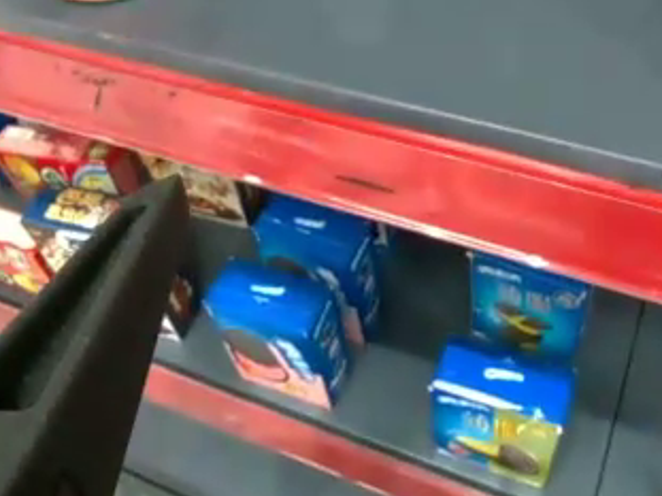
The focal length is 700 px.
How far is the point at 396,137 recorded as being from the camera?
26.4 cm

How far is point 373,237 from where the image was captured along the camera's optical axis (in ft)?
2.20

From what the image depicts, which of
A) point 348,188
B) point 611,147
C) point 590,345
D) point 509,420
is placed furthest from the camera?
point 590,345

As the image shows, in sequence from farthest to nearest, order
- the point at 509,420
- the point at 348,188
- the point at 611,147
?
the point at 509,420, the point at 348,188, the point at 611,147

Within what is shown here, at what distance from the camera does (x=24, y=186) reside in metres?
0.92

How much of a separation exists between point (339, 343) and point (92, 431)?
58.4 centimetres

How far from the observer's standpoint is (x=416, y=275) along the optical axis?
2.514 feet

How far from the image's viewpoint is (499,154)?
24.8 cm

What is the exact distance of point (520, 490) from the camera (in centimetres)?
60.7

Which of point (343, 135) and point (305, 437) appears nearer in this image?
point (343, 135)

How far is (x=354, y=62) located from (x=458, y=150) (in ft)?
0.21

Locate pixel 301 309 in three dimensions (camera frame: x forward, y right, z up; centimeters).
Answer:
(61.6, -2.4, -5.3)

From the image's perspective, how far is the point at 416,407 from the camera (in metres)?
0.67

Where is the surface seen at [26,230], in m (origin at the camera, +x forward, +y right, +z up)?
(0.737, -0.303, 0.018)

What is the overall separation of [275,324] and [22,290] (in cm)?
37.5

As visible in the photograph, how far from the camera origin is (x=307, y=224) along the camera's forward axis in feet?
2.10

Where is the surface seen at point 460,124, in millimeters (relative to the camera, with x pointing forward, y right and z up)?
(256, 49, 46)

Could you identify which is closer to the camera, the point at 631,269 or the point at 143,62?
the point at 631,269

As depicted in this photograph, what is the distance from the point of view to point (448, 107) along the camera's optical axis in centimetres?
26.0

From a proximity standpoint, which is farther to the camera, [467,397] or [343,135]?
[467,397]

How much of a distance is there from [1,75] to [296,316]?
1.068ft

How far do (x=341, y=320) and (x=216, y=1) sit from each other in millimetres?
401

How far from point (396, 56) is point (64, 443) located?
23.3 centimetres
